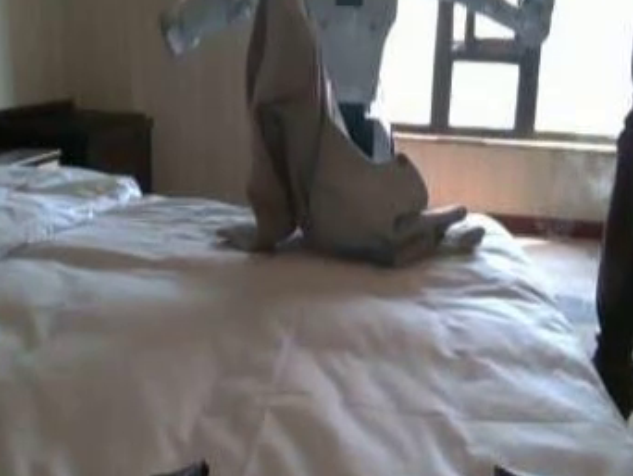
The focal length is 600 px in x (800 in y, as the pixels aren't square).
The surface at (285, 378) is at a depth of 738mm.
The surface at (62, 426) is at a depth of 648mm.
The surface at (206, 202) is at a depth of 1621mm.
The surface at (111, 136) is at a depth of 2958mm.
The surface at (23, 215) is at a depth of 1251mm.
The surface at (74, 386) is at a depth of 723mm.
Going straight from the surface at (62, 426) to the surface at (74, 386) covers 79mm.
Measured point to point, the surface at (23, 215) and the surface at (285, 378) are 786mm apart.
